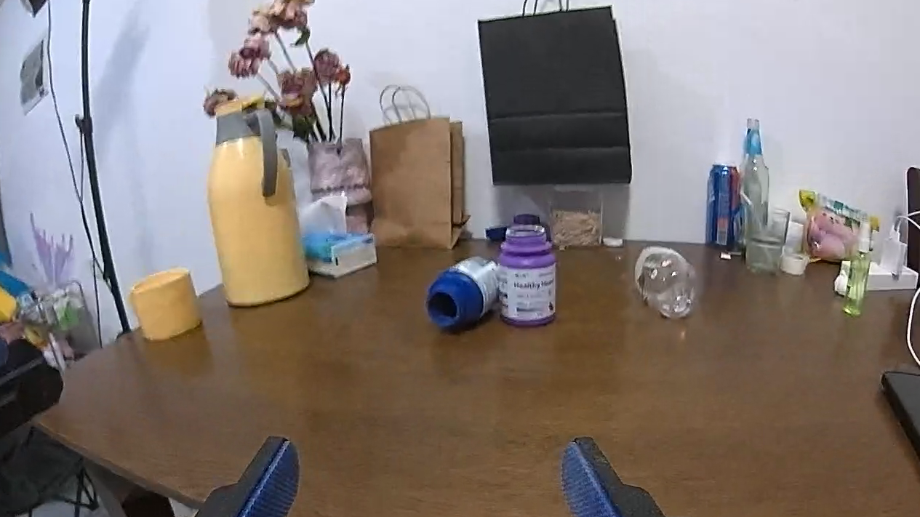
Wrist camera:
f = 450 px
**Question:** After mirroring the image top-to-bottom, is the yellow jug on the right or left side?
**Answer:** Left

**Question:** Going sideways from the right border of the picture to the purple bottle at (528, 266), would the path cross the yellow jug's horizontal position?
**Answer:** No

